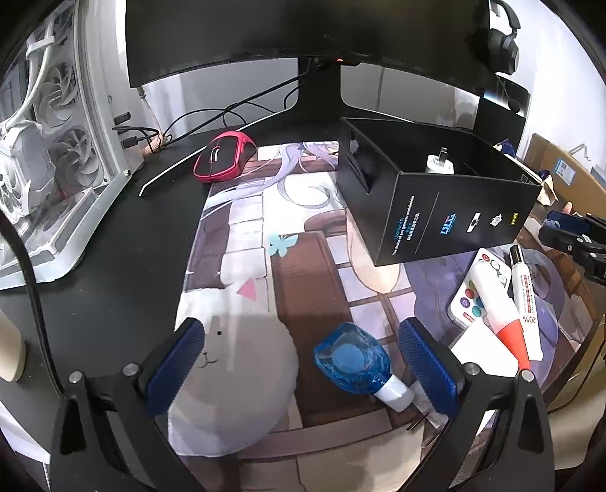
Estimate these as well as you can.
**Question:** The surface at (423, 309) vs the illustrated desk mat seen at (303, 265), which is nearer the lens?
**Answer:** The surface at (423, 309), it seems.

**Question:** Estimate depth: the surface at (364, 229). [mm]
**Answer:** Roughly 170 mm from the viewpoint.

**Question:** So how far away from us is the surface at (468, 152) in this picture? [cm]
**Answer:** Roughly 21.0 cm.

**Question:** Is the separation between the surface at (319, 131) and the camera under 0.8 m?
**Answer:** Yes

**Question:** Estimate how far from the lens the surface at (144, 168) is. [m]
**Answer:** Approximately 0.314 m.

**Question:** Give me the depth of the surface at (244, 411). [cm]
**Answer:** It's roughly 9.4 cm from the lens.

